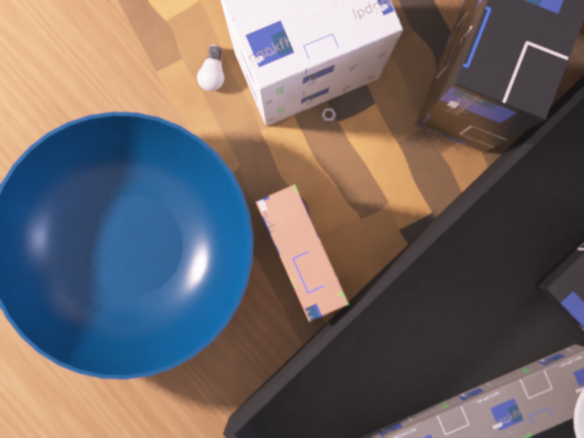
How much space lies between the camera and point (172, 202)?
758mm

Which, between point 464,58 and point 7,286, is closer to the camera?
point 464,58

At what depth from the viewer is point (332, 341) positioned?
2.482 feet

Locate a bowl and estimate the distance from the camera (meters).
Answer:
[121, 245], 0.758 meters

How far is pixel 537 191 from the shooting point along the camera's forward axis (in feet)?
2.498

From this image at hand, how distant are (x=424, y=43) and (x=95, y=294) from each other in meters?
0.328

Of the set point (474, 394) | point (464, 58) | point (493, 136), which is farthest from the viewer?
point (474, 394)

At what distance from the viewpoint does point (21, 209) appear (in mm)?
729

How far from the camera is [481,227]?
76.0 cm

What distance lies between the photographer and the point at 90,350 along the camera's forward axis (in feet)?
2.380

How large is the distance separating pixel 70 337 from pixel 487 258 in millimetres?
329

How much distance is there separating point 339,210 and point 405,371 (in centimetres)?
13.7

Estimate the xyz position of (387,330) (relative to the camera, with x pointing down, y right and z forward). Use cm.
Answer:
(8.8, 7.5, 75.7)

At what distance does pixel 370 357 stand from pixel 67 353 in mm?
232

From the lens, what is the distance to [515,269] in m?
0.759

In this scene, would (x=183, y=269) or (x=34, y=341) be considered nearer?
(x=34, y=341)

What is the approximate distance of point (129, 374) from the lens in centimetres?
69.5

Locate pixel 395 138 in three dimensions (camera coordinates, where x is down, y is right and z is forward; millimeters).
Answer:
(-64, 82, 765)
